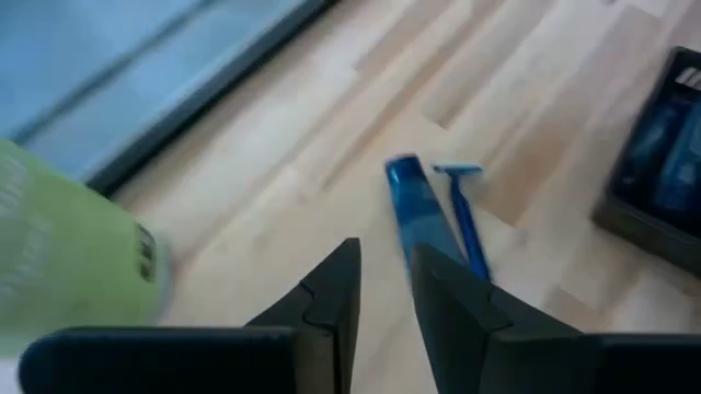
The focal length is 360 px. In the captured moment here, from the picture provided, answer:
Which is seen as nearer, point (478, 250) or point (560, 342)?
point (560, 342)

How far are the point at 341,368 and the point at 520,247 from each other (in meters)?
0.24

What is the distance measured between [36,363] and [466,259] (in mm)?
258

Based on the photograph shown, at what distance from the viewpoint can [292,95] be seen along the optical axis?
338 mm

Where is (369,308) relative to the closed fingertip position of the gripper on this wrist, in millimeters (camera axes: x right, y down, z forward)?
(2, 59, 145)

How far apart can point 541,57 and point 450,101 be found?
4.18 inches

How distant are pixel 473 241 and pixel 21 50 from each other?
76.33 inches

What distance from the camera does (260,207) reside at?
0.29 metres

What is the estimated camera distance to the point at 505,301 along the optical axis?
6.7 cm

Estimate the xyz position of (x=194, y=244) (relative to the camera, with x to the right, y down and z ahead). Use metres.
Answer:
(-0.125, 0.036, 0.281)

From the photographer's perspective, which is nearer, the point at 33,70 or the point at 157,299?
the point at 157,299

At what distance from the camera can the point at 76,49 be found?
4.600 ft

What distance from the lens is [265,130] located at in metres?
0.32

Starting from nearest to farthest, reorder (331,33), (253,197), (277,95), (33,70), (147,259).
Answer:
1. (147,259)
2. (253,197)
3. (277,95)
4. (331,33)
5. (33,70)

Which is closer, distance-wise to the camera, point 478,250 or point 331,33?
point 478,250

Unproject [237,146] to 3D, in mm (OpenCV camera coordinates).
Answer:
(-103, -48, 318)

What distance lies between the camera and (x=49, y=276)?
0.547 feet

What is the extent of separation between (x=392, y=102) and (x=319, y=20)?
134 mm

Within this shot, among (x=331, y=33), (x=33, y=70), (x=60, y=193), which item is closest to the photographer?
(x=60, y=193)

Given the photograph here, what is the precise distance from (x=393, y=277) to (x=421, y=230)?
4.1 centimetres

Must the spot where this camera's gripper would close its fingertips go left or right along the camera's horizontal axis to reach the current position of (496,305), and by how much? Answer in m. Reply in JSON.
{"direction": "right", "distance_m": 0.017}

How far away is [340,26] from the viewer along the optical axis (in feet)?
1.23

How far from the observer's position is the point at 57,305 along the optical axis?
17.6 centimetres

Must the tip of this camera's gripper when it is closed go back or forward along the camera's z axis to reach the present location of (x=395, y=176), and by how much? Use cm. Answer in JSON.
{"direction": "forward", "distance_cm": 15.8}

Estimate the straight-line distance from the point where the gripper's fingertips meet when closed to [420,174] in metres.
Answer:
0.17

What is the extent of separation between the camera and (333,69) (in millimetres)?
349

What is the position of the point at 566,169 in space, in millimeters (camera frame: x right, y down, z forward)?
(178, -25, 292)
